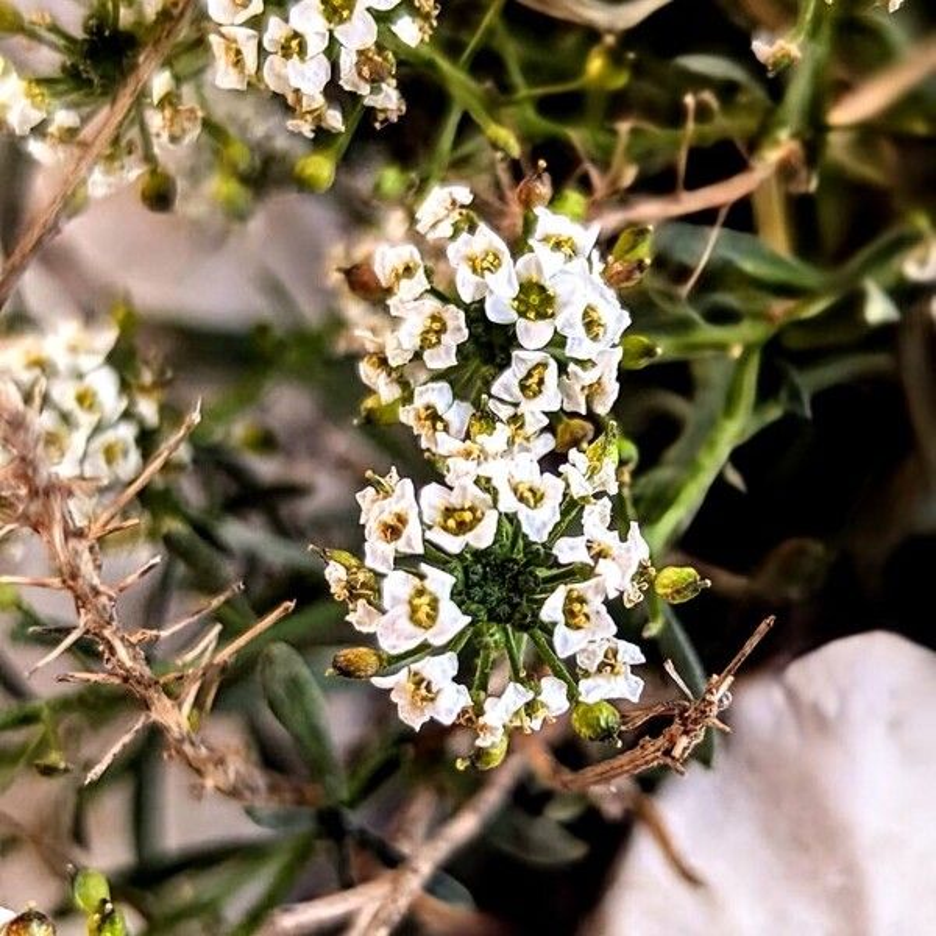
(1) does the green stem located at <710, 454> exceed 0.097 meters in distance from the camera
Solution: yes
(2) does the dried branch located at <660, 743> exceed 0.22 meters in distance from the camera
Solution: no
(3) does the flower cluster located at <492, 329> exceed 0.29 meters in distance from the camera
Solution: no
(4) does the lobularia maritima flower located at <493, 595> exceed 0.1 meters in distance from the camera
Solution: yes
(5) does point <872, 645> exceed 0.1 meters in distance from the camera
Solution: yes
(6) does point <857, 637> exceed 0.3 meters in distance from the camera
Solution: no
